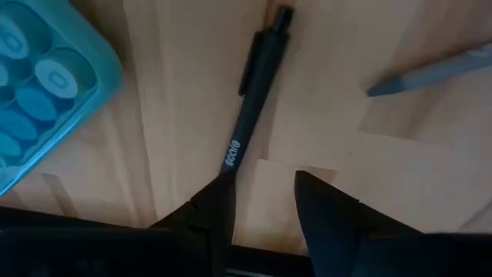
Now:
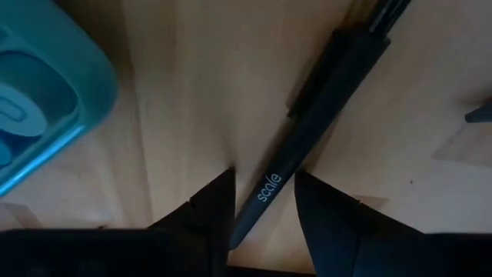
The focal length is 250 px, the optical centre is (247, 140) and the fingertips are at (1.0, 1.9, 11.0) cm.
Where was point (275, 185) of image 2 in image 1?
[236, 150]
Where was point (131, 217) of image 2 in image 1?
[136, 190]
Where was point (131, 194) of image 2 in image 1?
[135, 167]
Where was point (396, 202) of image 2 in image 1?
[343, 174]
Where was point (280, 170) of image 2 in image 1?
[238, 137]
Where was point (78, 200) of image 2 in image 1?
[96, 173]
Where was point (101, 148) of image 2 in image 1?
[113, 123]
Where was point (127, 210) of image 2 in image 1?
[133, 185]
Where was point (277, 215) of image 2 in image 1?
[250, 186]
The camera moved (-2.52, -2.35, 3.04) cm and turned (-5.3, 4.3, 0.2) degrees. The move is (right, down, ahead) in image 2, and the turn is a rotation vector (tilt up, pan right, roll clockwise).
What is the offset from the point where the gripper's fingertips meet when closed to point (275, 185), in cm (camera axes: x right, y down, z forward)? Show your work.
Match in image 1: (236, 150)
Lens distortion: small
Without the rotation = (236, 150) rotated by (5.3, -4.3, -0.2) degrees = (217, 127)
Shift in x = 217 - 275 = -58 px
Pixels from centre = 217 - 247 = -30 px
Depth = (focal length · move right - pixels from centre · move ahead) / shift = (250 · (-2.52) - (-30) · 3.04) / (-58) = (-630 - (-91.2)) / (-58) = -538.8 / (-58) = 9.3 cm
Right of the camera = (x - centre x) · depth / focal length = (275 - 247) · 9.3 / 250 = 1.0 cm
Down from the camera = (y - centre y) · depth / focal length = (185 - 140) · 9.3 / 250 = 1.7 cm
Offset = (right, down, depth) - fingertips = (1.0, 1.7, 9.3) - (1.0, 1.9, 11.0) = (0.0, -0.2, -1.7) cm
Between the fingers? yes
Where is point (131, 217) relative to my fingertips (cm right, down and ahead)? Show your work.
Match in image 1: (136, 190)
Lens distortion: small
Without the rotation = (136, 190) rotated by (5.3, -4.3, -0.2) degrees = (115, 168)
Shift in y = 168 - 217 = -49 px
Pixels from centre = 168 - 140 = 28 px
Depth = (focal length · move down - pixels from centre · move ahead) / shift = (250 · (-2.35) - 28 · 3.04) / (-49) = (-587.5 - 85.12) / (-49) = -672.62 / (-49) = 13.7 cm
Right of the camera = (x - centre x) · depth / focal length = (131 - 247) · 13.7 / 250 = -6.4 cm
Down from the camera = (y - centre y) · depth / focal length = (217 - 140) · 13.7 / 250 = 4.2 cm
Offset = (right, down, depth) - fingertips = (-6.4, 4.2, 13.7) - (1.0, 1.9, 11.0) = (-7.4, 2.3, 2.7) cm
Between the fingers? no
